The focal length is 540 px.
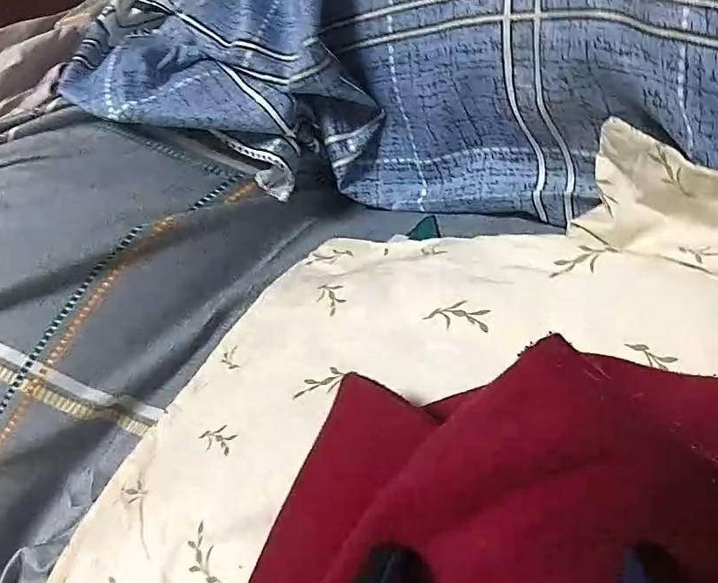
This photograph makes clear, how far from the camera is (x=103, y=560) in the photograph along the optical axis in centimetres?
16.7

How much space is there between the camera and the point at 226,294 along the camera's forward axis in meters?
0.287

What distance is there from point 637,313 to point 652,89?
86 millimetres

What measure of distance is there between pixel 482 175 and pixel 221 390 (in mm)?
151

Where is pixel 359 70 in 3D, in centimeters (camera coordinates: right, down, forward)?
(-0.6, -11.8, 27.0)

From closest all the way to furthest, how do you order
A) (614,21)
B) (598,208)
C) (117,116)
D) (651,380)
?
(651,380)
(614,21)
(598,208)
(117,116)

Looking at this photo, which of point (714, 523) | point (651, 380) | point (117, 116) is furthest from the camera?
point (117, 116)

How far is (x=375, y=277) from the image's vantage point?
8.94 inches

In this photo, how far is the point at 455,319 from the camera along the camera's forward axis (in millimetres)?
183

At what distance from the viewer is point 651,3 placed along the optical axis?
0.506 feet

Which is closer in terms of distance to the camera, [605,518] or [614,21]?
[605,518]

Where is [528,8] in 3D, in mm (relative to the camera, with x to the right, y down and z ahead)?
(58, -118, 189)

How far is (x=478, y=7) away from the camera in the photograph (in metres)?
0.206

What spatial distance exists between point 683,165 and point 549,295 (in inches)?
2.85

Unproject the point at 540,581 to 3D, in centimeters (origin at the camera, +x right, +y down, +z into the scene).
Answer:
(3.3, 5.5, 8.7)

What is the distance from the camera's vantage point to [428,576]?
0.098m

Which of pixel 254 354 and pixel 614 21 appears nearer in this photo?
pixel 614 21

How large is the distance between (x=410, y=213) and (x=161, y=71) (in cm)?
17.5

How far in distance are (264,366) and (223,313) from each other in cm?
7.9

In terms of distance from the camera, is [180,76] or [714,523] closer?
[714,523]

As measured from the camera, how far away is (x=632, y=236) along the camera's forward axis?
18.7cm

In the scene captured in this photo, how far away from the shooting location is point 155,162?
0.957 feet
